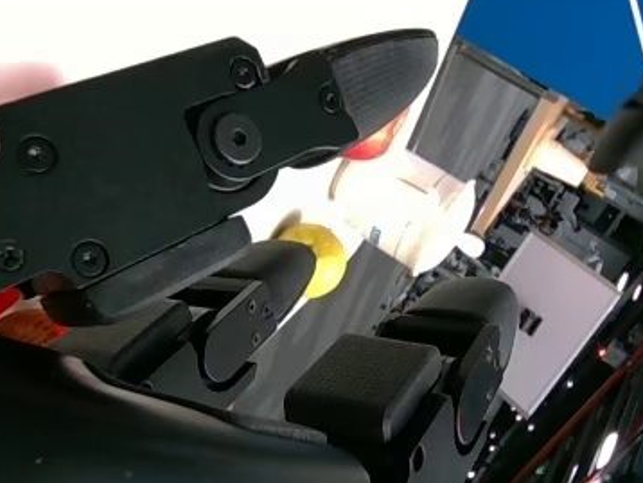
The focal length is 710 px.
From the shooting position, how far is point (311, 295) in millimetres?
544

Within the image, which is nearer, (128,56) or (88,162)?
(88,162)

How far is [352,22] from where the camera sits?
1.558ft

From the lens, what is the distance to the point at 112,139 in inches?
2.98

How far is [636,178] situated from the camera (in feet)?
4.841

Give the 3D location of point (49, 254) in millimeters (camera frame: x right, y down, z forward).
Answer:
(-27, 1, 72)

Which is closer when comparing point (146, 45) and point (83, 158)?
point (83, 158)

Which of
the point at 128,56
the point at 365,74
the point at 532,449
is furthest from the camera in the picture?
the point at 532,449

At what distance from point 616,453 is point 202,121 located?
4945mm

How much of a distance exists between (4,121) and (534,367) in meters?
1.739

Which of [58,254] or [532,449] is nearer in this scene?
[58,254]

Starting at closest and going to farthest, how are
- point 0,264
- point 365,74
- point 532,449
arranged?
point 0,264 → point 365,74 → point 532,449

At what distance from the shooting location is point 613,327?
5136mm

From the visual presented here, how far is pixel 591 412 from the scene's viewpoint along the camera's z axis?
479.2 cm

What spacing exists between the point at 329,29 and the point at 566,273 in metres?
1.348

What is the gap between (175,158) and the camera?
8.0 cm

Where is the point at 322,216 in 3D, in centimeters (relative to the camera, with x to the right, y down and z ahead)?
(0.1, -2.1, 61.8)

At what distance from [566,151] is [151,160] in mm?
1447

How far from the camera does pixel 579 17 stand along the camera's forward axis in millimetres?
1154

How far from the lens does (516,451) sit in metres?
4.962

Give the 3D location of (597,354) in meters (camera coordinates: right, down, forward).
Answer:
(2.066, 0.849, 5.157)

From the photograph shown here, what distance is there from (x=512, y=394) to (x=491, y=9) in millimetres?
940
